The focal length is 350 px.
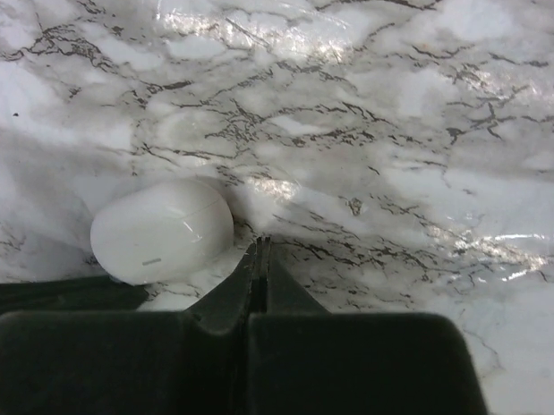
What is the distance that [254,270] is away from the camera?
0.112m

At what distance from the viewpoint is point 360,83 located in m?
0.122

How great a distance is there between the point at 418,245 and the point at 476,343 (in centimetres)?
4.9

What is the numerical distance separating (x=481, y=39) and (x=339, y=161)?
0.059m

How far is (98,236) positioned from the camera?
147mm

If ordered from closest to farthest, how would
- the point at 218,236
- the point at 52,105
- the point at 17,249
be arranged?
the point at 218,236 → the point at 52,105 → the point at 17,249

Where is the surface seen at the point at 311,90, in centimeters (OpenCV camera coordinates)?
(1.3, -4.2, 12.7)

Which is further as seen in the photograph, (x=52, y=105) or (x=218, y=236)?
(x=52, y=105)

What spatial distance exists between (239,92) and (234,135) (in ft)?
0.055

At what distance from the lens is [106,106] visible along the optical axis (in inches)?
6.03

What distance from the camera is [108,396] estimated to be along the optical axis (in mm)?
30

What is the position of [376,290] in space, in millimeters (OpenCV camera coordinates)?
(41, 34, 145)

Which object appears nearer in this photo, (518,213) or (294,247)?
(518,213)

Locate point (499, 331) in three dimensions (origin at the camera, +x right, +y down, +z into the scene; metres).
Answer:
(0.088, 0.049, 0.136)

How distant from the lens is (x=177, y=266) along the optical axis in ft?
0.464

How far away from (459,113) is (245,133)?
7.7 centimetres

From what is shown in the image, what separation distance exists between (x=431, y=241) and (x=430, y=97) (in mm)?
53

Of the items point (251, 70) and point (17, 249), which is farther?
point (17, 249)

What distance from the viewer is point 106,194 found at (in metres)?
0.169

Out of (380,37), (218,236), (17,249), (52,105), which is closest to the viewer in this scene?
(380,37)

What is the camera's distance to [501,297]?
13.2cm

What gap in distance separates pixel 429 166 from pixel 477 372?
91 millimetres

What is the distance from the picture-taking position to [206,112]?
5.55 inches
